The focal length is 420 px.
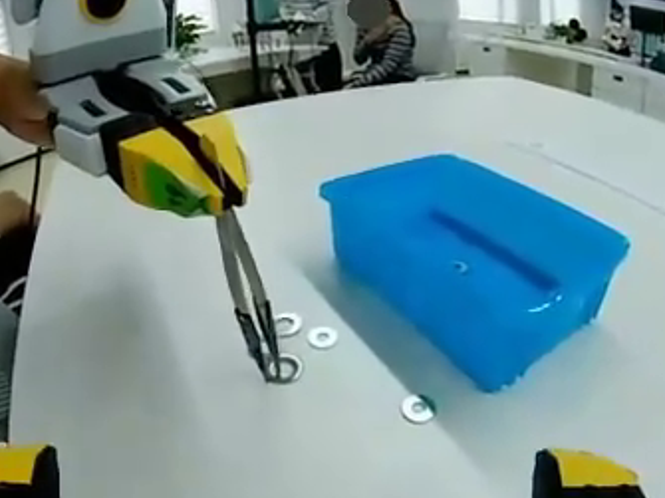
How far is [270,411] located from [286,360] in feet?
0.112

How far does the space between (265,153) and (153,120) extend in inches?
13.75

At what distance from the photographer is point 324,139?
53.7 cm

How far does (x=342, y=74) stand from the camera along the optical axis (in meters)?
2.665

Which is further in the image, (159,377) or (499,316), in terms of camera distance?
(159,377)

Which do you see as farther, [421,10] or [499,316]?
[421,10]

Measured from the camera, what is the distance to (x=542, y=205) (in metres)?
0.247

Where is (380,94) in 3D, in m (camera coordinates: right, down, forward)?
(0.100, -0.313, 0.808)

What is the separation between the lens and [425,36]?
7.273 ft

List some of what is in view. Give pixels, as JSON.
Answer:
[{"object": "tweezers", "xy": [249, 280]}]

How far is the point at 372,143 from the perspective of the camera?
51.1 cm

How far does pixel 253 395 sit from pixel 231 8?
463.9 cm

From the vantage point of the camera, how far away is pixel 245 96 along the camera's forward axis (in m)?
2.561

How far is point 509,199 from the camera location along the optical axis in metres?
0.272

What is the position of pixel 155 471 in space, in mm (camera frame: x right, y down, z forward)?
(-74, 95, 150)

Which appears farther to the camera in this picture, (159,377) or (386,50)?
(386,50)

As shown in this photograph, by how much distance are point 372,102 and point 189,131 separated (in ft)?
2.062

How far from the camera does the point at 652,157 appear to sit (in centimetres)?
49.3
